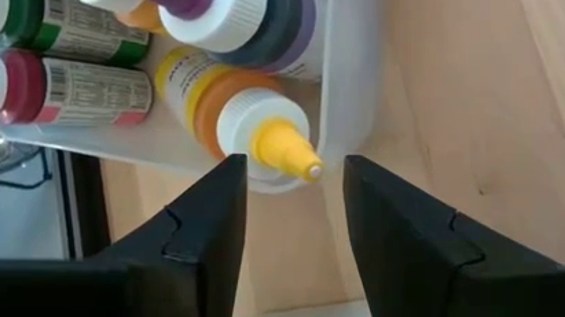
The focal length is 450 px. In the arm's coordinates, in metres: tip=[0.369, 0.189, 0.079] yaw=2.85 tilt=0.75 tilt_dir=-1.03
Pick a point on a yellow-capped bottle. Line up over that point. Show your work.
Yellow-capped bottle: at (248, 125)
Going straight down, the gripper lands at: (311, 172)
Offset right in the image ≈ -0.023 m
Offset up in the image ≈ 0.013 m
Image right, in the arm's axes = (cos(yaw), sin(yaw)) = (cos(2.85), sin(2.85)) = (-0.958, 0.287)
Image up, in the arm's axes = (-sin(yaw), cos(yaw)) = (-0.287, -0.958)
Move = offset right × image right + offset up × image up = -0.023 × (-0.958, 0.287) + 0.013 × (-0.287, -0.958) = (0.018, -0.019) m
Target = tip + move = (0.369, 0.189) + (0.018, -0.019) = (0.387, 0.170) m
Distance to move = √(0.018² + (-0.019)²) = 0.026 m
Already lined up (within 0.02 m)? 0.026 ≥ 0.02, so no
